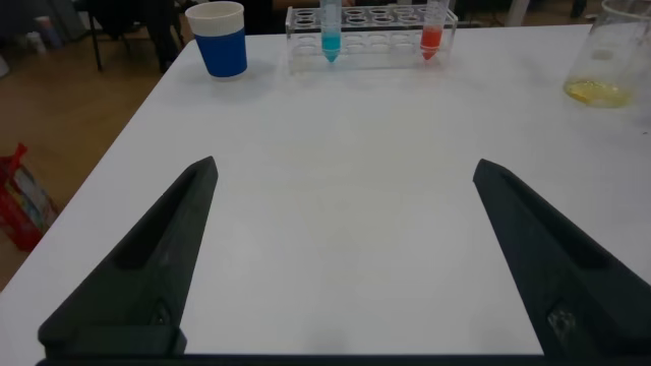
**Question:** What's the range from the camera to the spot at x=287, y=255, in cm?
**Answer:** approximately 26.2 cm

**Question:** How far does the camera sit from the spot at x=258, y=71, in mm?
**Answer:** approximately 502 mm

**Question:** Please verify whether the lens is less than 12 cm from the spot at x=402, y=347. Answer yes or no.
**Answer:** no

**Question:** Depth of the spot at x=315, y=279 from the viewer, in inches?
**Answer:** approximately 9.7 in

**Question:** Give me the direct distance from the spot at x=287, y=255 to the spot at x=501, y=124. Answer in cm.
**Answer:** approximately 29.8 cm

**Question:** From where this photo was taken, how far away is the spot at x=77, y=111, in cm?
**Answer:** approximately 184.5 cm

